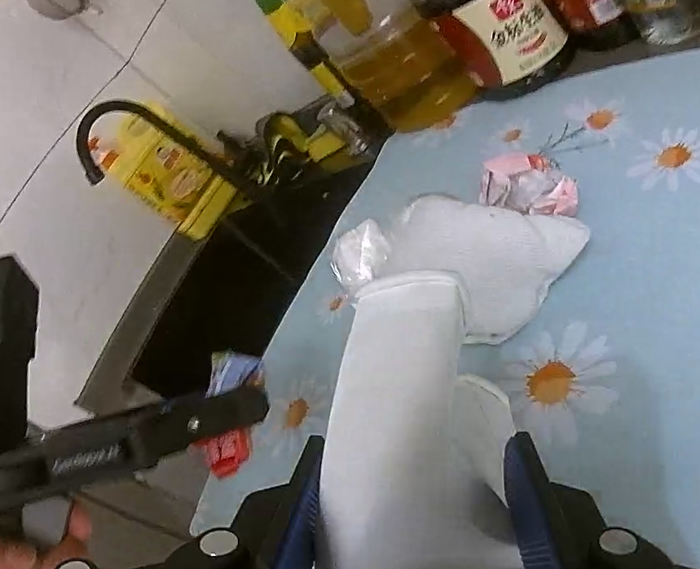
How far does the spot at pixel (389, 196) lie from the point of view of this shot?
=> 0.431 m
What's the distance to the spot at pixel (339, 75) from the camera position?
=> 0.522 m
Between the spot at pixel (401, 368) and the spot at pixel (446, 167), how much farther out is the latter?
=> 0.289 m
